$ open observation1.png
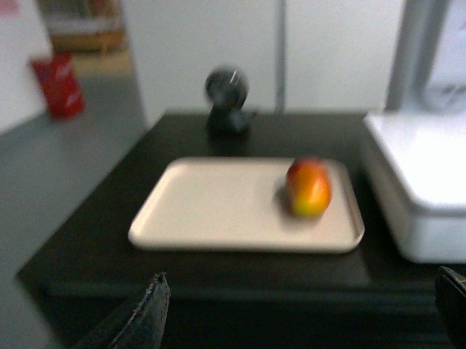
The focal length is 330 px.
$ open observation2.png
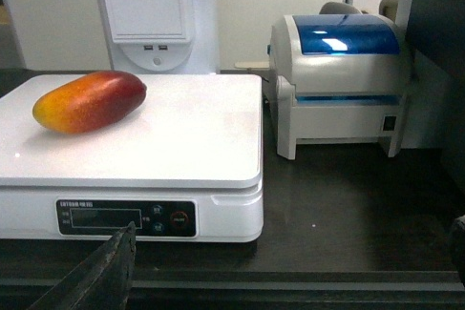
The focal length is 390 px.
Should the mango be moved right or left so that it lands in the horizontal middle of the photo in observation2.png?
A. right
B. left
A
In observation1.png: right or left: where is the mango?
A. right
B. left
A
